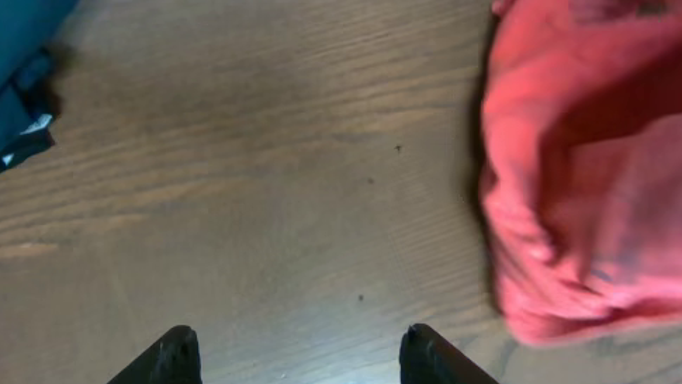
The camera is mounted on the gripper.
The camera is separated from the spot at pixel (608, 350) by 382 mm.
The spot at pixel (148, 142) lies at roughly 372 mm from the camera.
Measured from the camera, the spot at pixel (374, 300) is 368 mm away.
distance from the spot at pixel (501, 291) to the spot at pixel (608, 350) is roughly 105 mm
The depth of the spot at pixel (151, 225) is 358 mm.
